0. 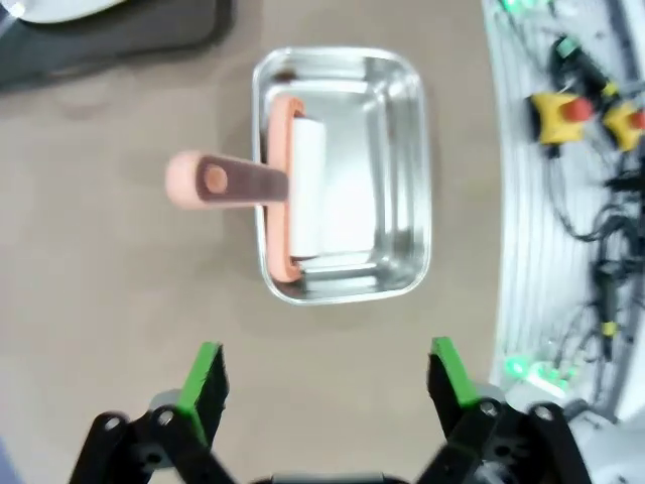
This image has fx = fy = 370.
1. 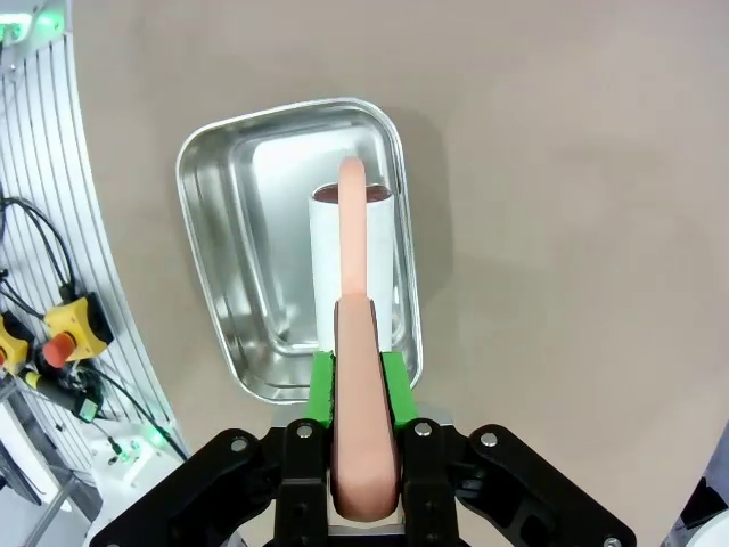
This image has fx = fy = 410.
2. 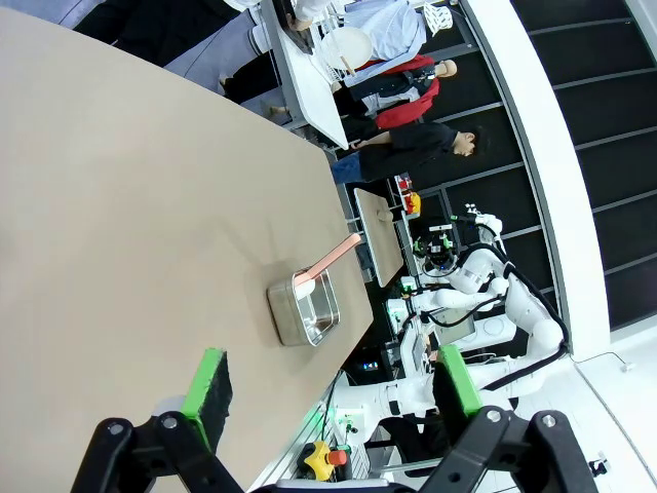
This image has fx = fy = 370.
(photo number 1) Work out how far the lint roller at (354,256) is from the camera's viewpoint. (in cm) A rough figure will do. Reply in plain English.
The lint roller at (354,256) sits 17 centimetres from the camera.
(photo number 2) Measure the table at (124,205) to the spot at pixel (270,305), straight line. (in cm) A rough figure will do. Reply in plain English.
Straight-line distance, the table at (124,205) to the spot at pixel (270,305): 31 centimetres.
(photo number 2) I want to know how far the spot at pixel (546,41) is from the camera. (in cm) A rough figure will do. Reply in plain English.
From where the picture was taken, the spot at pixel (546,41) is about 344 centimetres away.
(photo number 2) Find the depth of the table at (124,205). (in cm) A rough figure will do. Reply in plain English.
The estimated depth of the table at (124,205) from the camera is 36 centimetres.
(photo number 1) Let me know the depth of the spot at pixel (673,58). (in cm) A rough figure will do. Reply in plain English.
Looking through the camera, the spot at pixel (673,58) is about 21 centimetres away.
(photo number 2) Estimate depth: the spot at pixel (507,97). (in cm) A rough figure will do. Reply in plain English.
The distance between the lens and the spot at pixel (507,97) is 374 centimetres.
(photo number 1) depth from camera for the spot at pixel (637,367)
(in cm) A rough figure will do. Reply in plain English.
Looking through the camera, the spot at pixel (637,367) is about 30 centimetres away.
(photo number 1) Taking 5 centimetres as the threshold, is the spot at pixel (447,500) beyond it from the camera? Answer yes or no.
Yes.
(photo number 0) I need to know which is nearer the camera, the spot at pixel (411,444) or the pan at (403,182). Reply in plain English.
In the depth comparison of the spot at pixel (411,444) and the pan at (403,182), the closer one is the pan at (403,182).
